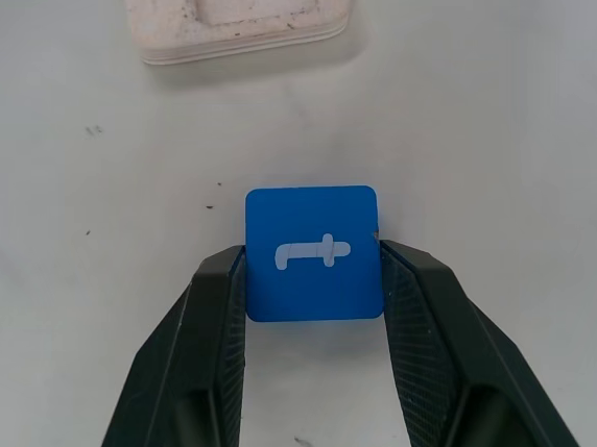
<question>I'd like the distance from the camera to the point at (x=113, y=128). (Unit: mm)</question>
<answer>111 mm</answer>
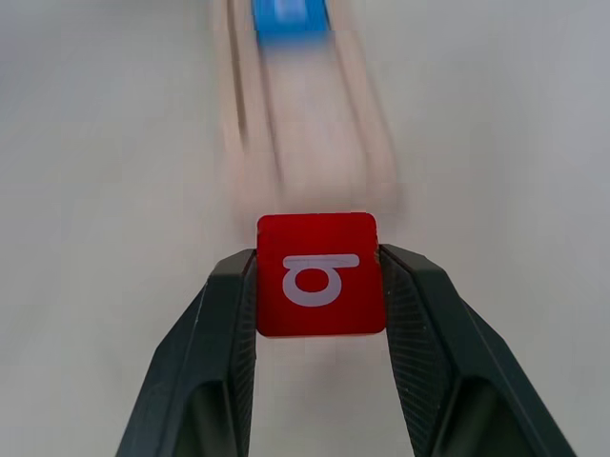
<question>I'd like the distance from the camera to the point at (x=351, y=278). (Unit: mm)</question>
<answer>94 mm</answer>
